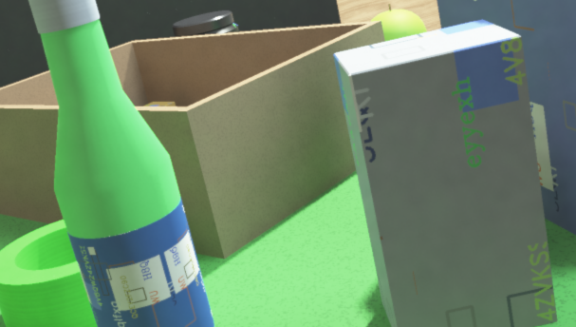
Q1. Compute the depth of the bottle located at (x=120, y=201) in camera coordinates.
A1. 0.370 meters

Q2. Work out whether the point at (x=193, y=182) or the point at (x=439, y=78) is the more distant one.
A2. the point at (x=193, y=182)

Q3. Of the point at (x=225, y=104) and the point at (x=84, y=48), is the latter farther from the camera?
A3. no

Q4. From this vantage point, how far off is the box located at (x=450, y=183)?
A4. 0.406 meters

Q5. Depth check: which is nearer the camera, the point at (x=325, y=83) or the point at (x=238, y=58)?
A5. the point at (x=325, y=83)

